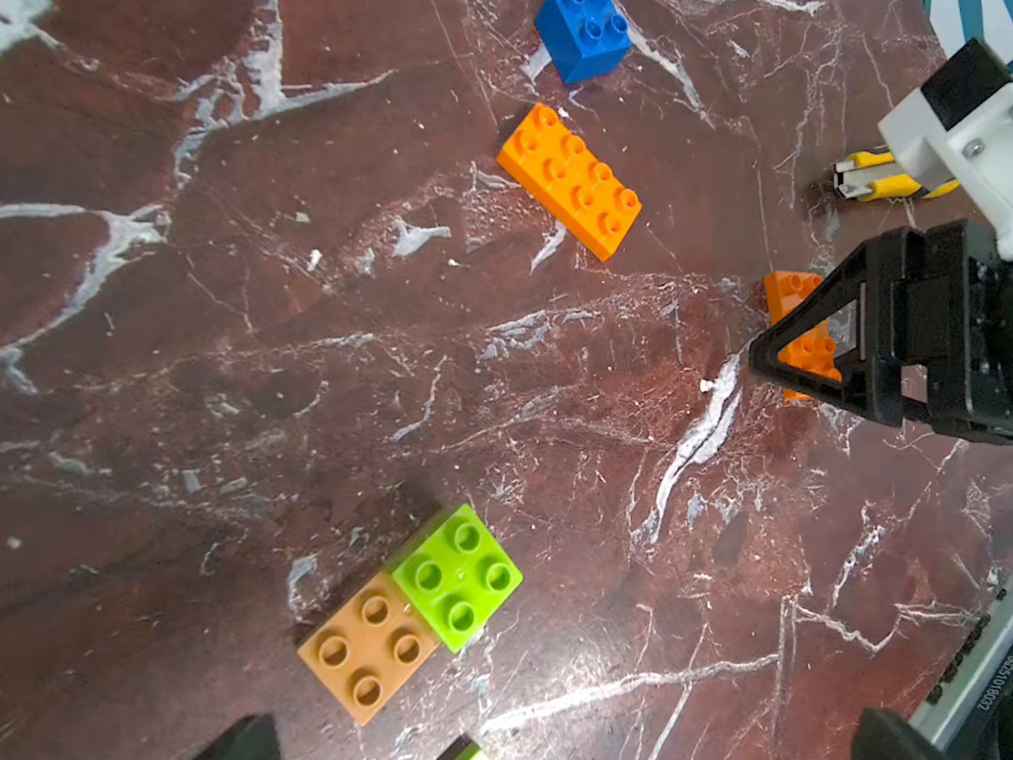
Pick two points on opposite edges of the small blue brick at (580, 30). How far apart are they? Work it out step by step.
True span ≈ 3.6 cm
Opposite edges: (546, 47), (618, 13)
Apparent span = √((618 - 546)² + (47 - 13)²) = 80 px
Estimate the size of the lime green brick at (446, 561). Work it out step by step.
True span ≈ 3.4 cm
Opposite edges: (422, 530), (489, 616)
Apparent span = √((489 - 422)² + (616 - 530)²) = 109 px
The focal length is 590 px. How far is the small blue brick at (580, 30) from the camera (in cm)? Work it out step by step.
Distance = focal length × true span / apparent span = 590 × 3.6 / 80 = 26.6 cm
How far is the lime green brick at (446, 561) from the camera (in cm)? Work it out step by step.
Distance = focal length × true span / apparent span = 590 × 3.4 / 109 = 18.4 cm
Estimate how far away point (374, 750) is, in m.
0.198
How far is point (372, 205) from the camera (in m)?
0.230
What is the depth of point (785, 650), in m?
0.283
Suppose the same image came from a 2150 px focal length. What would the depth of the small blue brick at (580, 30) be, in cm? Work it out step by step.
Distance = focal length × true span / apparent span = 2150 × 3.6 / 80 = 96.8 cm
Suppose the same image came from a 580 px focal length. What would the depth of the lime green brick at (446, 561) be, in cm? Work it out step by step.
Distance = focal length × true span / apparent span = 580 × 3.4 / 109 = 18.1 cm
